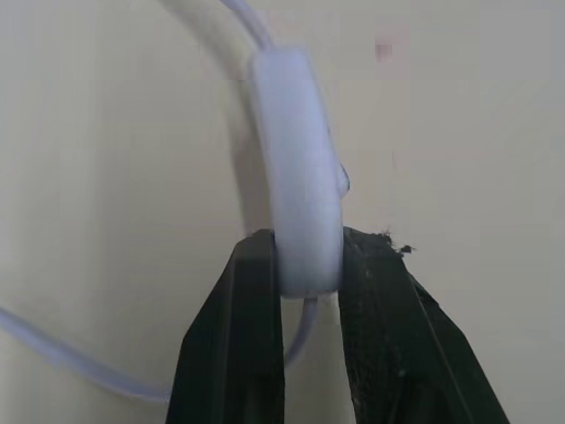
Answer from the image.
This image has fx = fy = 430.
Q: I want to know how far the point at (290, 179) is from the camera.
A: 0.085 metres
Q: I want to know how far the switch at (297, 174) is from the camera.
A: 0.085 metres
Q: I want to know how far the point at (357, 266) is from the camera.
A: 0.076 metres
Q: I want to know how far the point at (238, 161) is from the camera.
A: 0.132 metres
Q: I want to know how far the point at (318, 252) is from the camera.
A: 0.083 metres
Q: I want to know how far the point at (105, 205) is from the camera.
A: 0.127 metres
